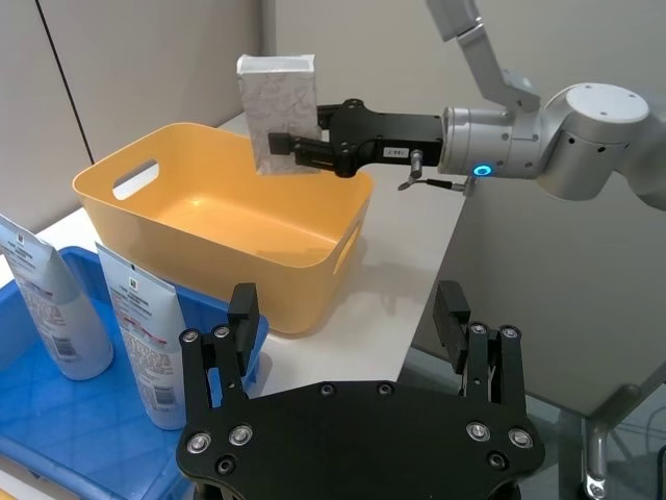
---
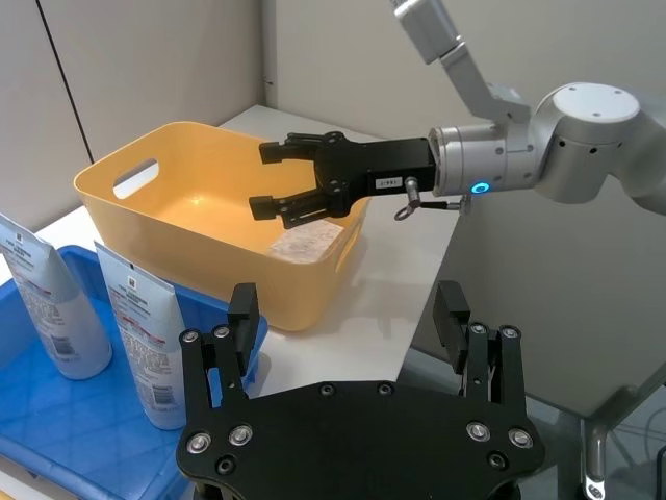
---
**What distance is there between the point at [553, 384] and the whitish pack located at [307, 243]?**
Around 1035 mm

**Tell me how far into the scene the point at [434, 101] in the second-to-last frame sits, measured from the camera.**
Around 823 mm

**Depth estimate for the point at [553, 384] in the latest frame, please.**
Around 1207 mm

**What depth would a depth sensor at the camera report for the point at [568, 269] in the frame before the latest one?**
Around 951 mm

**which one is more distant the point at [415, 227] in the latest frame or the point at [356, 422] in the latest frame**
The point at [415, 227] in the latest frame

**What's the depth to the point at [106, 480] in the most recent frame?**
Around 325 mm

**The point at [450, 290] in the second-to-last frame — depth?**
Around 172 mm

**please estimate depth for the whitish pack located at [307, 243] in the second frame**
Around 554 mm

